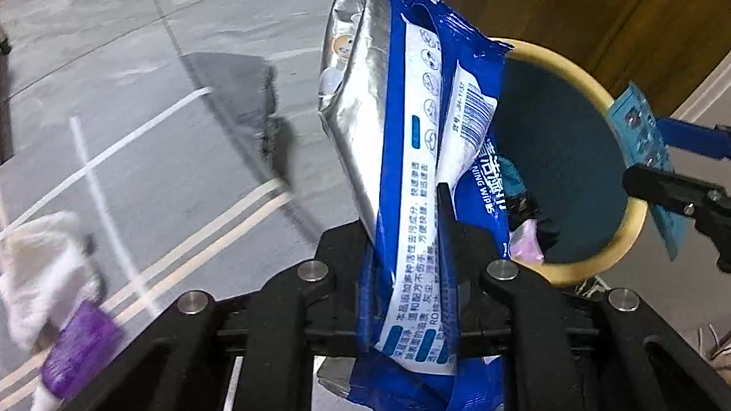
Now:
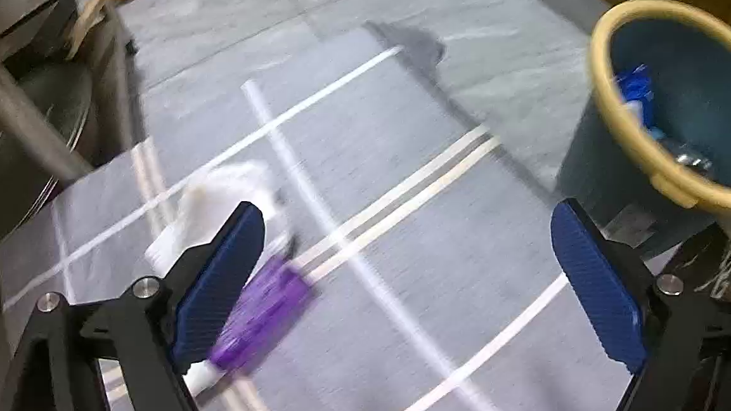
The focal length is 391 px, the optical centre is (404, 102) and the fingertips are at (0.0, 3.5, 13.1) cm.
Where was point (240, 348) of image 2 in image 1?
[67, 382]
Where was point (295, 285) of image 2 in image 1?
[106, 327]
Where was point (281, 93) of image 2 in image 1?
[102, 131]
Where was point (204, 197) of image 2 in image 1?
[25, 247]
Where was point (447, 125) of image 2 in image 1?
[241, 177]
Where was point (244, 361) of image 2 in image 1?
[72, 393]
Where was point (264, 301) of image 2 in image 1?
[79, 342]
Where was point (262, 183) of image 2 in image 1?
[70, 233]
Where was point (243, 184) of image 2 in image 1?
[54, 234]
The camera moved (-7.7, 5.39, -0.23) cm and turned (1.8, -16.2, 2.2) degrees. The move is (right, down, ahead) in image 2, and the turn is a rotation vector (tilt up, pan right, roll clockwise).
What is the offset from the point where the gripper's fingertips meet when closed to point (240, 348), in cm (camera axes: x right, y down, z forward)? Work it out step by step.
Match in image 1: (67, 382)
Lens distortion: too large to triangulate
Depth by eye ≈ 19.1 cm
Right of the camera ≈ -10.2 cm
Down from the camera ≈ 15.2 cm
From the fingertips = (right, down, depth) − fingertips = (-10.2, 15.2, 19.1) − (0.0, 3.5, 13.1) = (-10.2, 11.7, 6.0) cm
Between the fingers? no
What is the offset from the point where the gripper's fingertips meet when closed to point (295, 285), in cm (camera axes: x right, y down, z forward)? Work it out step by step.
Match in image 1: (106, 327)
Lens distortion: too large to triangulate
Depth by eye ≈ 21.9 cm
Right of the camera ≈ -6.9 cm
Down from the camera ≈ 11.5 cm
From the fingertips = (right, down, depth) − fingertips = (-6.9, 11.5, 21.9) − (0.0, 3.5, 13.1) = (-6.9, 8.0, 8.8) cm
Between the fingers? no
